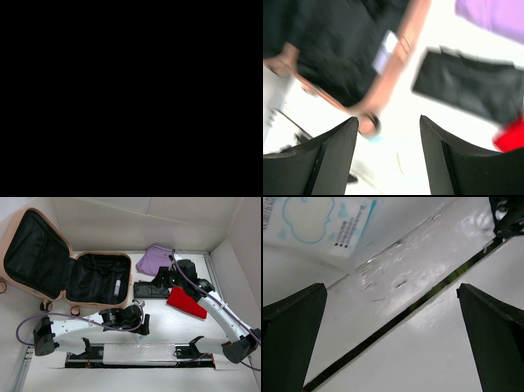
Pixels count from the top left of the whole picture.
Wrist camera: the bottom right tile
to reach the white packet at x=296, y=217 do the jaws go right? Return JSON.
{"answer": false}
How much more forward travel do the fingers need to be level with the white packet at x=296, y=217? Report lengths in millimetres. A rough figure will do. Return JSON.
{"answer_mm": 60}
